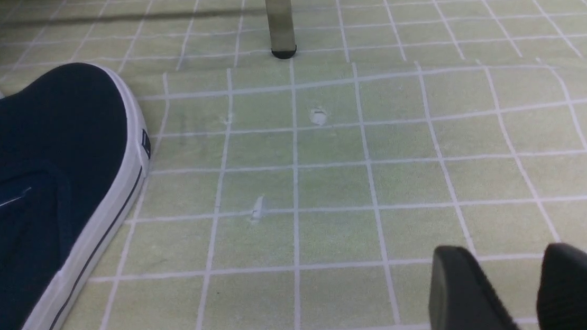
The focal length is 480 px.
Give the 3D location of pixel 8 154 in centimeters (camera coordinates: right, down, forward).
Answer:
(-19.7, -0.7, 34.2)

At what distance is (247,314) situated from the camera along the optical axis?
0.870 ft

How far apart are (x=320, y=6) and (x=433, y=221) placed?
0.337 meters

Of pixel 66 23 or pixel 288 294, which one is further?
pixel 66 23

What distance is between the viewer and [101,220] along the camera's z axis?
29.2cm

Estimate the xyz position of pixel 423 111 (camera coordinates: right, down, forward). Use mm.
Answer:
(103, -42, 378)

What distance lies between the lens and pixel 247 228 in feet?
1.016

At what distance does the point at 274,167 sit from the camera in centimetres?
34.8

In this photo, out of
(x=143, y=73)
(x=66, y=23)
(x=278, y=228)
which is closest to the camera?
(x=278, y=228)

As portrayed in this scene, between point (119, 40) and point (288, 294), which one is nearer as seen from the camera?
point (288, 294)

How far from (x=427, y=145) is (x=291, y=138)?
0.336 ft

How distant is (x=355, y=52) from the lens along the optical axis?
0.468 meters

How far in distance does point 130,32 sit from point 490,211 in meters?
0.423

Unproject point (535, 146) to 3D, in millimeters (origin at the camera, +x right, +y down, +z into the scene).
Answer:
(173, -13, 338)

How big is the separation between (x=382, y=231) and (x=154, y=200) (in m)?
0.158

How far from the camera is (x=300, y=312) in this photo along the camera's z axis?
26.2cm

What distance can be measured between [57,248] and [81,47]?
30.8 cm

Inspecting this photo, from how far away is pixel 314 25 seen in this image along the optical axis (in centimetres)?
51.9

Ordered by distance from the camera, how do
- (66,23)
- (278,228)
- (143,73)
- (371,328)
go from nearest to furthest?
1. (371,328)
2. (278,228)
3. (143,73)
4. (66,23)

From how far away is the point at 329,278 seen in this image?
0.276m

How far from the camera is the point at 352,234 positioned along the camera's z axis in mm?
298

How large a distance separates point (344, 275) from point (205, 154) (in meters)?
0.150

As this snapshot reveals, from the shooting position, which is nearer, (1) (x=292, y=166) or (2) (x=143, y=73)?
(1) (x=292, y=166)
